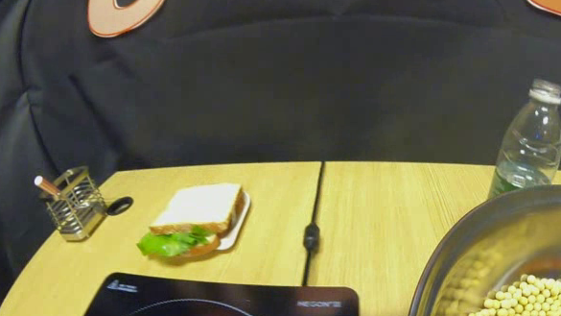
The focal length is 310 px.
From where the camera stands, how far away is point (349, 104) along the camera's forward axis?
1.635 feet

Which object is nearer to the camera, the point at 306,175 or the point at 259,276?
the point at 259,276

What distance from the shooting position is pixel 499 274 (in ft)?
0.529

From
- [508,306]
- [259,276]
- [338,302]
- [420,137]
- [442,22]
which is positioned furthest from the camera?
[420,137]

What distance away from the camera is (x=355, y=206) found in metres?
0.410

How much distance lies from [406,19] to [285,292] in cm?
44.4

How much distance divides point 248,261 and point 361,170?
0.895ft

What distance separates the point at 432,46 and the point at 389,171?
9.92 inches

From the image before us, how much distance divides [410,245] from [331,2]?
16.33 inches

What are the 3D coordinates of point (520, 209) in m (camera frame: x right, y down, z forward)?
(0.156, 0.033, 0.152)

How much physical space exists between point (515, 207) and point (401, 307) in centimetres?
16.2

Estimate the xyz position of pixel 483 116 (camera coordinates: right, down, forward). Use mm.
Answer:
(339, -98, 438)

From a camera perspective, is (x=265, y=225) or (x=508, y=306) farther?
(x=265, y=225)

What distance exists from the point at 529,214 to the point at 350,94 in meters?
0.377

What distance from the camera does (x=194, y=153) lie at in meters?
0.640

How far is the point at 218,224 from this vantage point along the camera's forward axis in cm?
36.0

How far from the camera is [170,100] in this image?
582 mm

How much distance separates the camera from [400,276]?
0.278 metres

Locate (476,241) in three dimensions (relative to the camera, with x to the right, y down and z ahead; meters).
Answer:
(0.114, 0.053, 0.145)

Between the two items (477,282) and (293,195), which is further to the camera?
(293,195)

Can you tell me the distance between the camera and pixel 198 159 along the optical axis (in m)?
0.649

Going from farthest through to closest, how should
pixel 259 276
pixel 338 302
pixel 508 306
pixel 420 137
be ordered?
1. pixel 420 137
2. pixel 259 276
3. pixel 338 302
4. pixel 508 306

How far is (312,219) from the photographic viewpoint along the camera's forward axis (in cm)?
39.8
